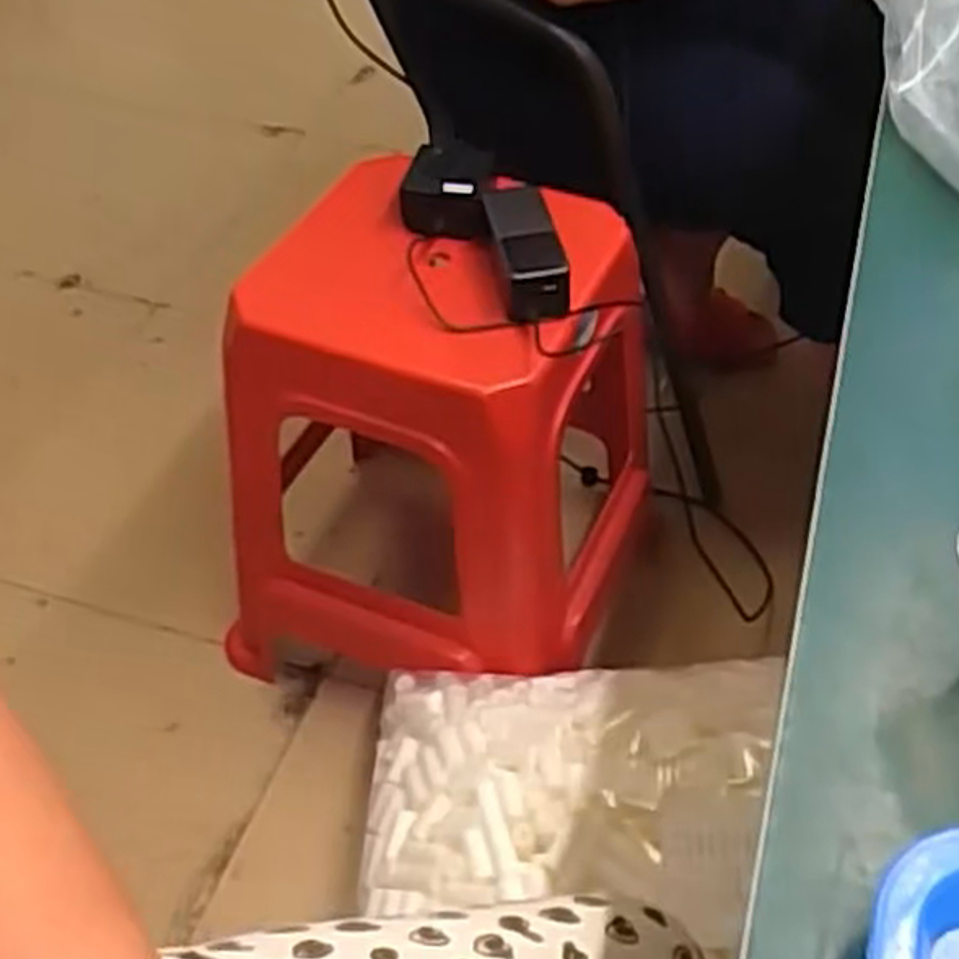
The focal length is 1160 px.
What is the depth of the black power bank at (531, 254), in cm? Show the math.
Edges: (509, 184), (547, 320)
True size: about 12.0 cm
Apparent size = sqrt((547 - 509)^2 + (320 - 184)^2) = 141 px
Depth = focal length * true size / apparent size = 1160 * 12.0 / 141 = 98.7 cm
